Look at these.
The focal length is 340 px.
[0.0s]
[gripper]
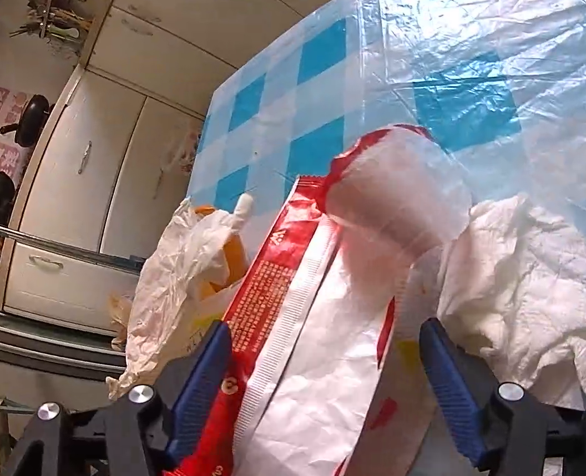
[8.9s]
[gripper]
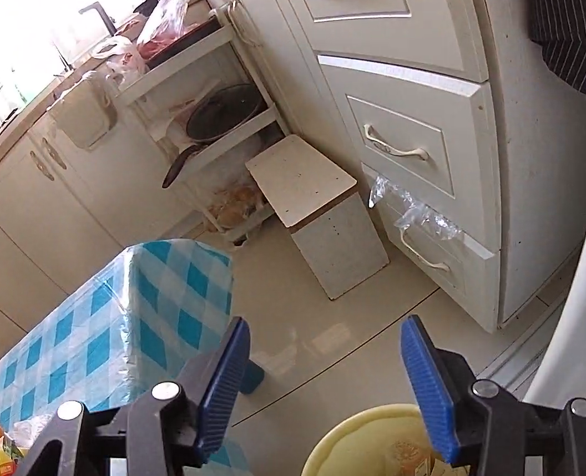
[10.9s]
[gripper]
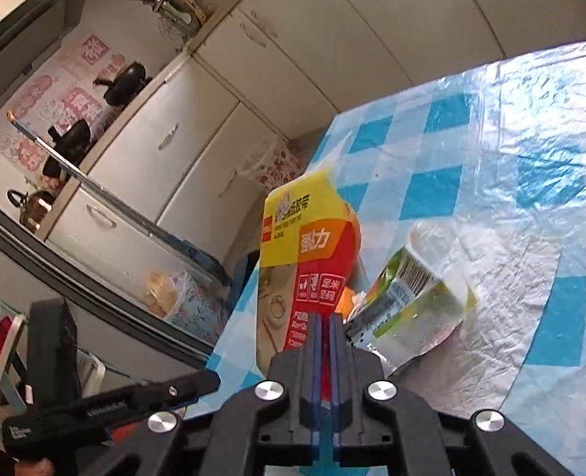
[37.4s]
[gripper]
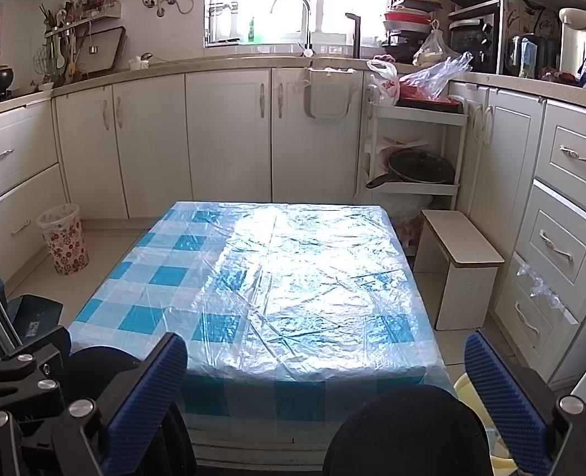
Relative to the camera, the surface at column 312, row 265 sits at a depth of 0.552 metres.
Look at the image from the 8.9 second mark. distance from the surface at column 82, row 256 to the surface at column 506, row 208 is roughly 1.363 metres
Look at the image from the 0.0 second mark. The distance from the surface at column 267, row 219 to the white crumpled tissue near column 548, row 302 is 0.193 metres.
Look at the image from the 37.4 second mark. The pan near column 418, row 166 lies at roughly 1.233 metres from the camera.
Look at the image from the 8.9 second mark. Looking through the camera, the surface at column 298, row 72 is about 0.613 metres away.
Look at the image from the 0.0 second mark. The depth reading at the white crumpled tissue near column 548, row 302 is 0.087 metres.
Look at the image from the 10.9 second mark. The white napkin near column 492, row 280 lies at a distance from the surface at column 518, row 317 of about 0.033 metres.
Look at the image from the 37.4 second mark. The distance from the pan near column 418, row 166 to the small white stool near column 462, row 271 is 0.519 metres.
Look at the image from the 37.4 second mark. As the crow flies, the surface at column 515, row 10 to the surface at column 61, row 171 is 2.200 metres.
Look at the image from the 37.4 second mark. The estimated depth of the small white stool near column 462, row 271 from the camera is 0.873 metres.
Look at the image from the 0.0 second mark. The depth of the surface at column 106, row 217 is 1.140 metres.
